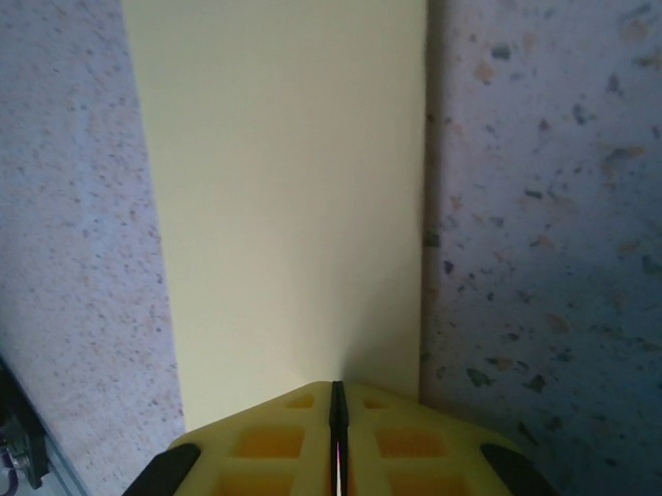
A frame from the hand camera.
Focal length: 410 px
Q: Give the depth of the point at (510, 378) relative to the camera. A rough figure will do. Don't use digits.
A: seven centimetres
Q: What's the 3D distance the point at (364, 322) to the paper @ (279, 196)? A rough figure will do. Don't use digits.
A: four centimetres
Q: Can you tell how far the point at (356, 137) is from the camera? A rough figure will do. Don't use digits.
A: eight centimetres
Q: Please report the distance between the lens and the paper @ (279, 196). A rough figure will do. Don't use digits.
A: ten centimetres
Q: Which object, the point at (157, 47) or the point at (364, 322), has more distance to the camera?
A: the point at (157, 47)
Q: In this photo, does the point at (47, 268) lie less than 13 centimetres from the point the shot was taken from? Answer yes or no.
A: no
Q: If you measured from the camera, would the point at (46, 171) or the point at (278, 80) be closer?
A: the point at (278, 80)
